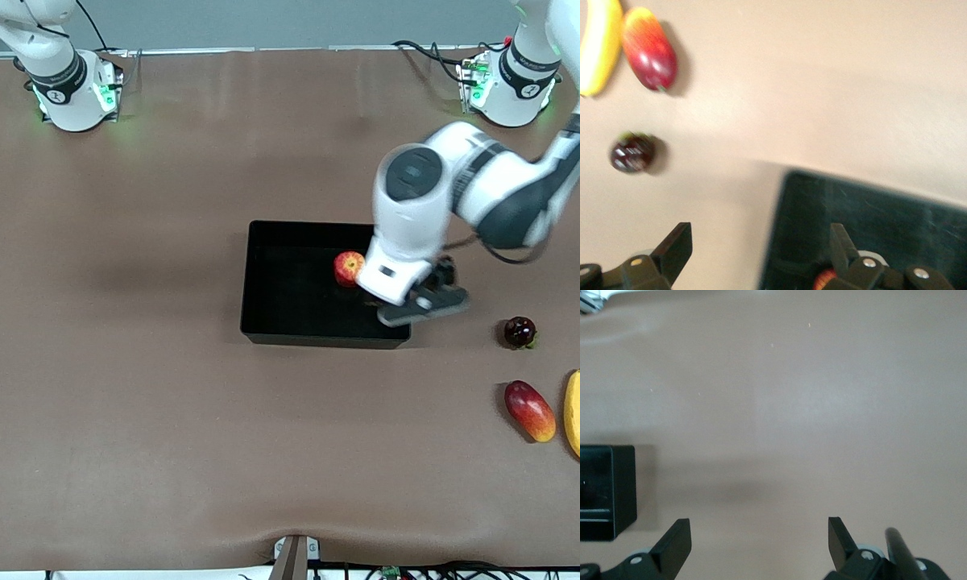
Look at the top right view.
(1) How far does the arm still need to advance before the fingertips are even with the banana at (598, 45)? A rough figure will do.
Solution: 22 cm
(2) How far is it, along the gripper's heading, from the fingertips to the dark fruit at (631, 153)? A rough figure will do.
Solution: 17 cm
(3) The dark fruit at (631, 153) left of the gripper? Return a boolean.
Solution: True
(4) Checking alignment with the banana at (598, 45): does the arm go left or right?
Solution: Left
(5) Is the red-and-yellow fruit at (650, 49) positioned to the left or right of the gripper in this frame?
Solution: Left
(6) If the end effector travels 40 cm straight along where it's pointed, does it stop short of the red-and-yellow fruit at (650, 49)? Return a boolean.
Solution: False
